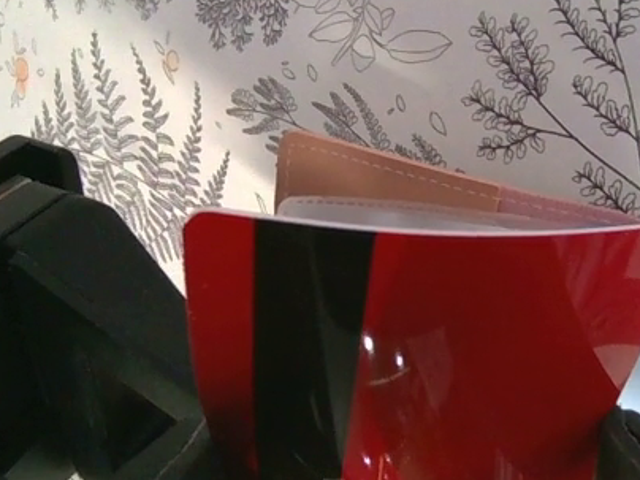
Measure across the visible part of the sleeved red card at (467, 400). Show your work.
Physical size: about 5.6 cm
Edges: (200, 392), (613, 405)
Size in pixels = sqrt((613 - 200)^2 + (405 - 392)^2) = 413 px
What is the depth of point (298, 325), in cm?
8.2
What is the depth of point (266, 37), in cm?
21.1
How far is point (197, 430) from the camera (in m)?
0.086
